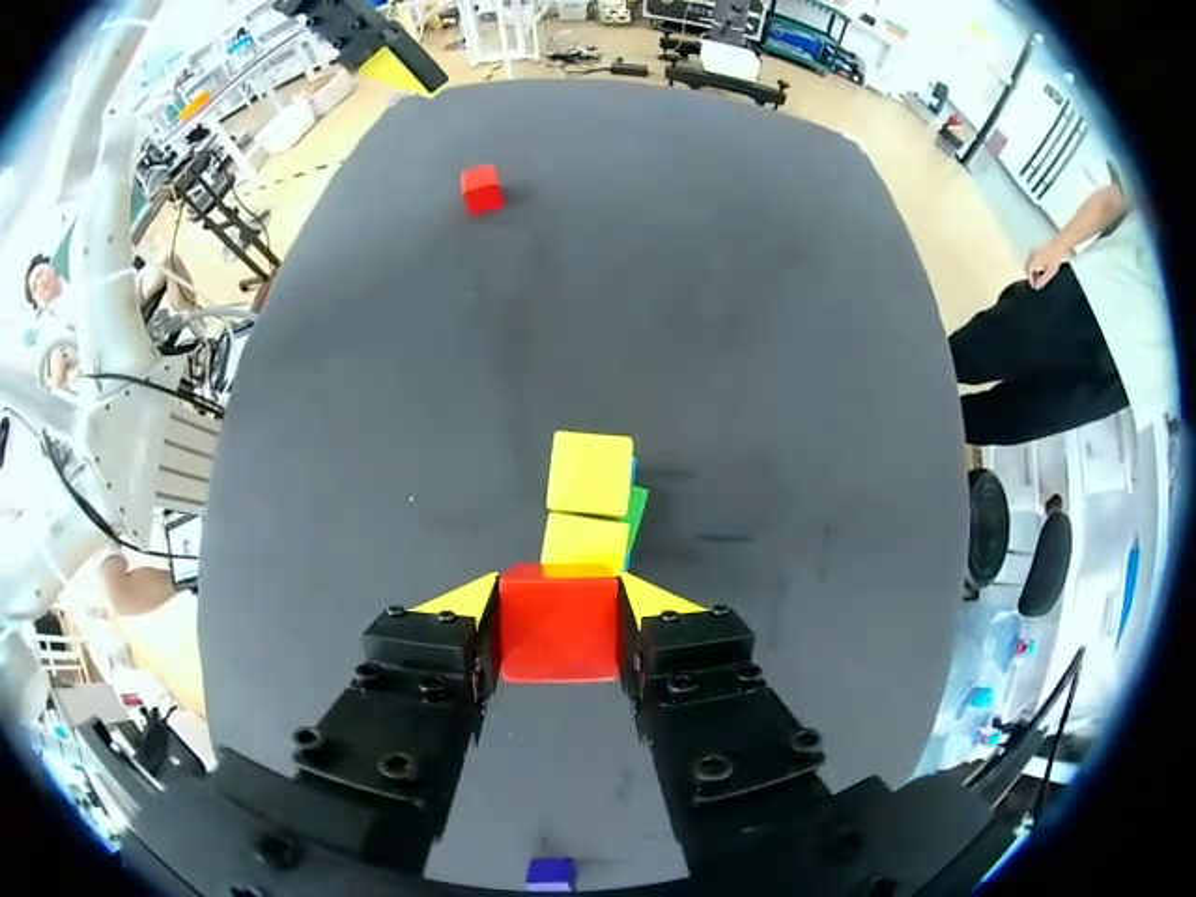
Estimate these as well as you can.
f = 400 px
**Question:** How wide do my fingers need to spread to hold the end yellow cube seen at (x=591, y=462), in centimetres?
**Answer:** roughly 3 centimeters

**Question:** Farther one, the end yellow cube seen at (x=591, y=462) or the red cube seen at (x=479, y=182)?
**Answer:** The red cube sits farther back.

